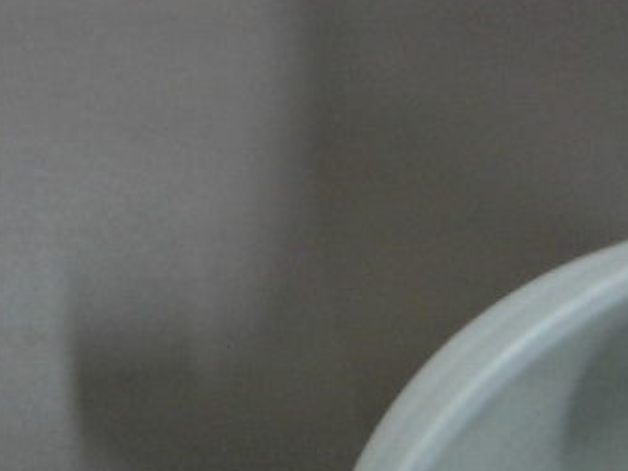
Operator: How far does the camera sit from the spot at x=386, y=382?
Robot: Approx. 18.6 cm.
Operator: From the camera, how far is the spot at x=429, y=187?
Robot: Approx. 18.2 cm.
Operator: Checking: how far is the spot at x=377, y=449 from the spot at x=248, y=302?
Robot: Approx. 4.2 cm.
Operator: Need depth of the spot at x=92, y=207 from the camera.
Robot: Approx. 17.3 cm.
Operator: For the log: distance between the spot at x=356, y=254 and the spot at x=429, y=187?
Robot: Approx. 2.0 cm.
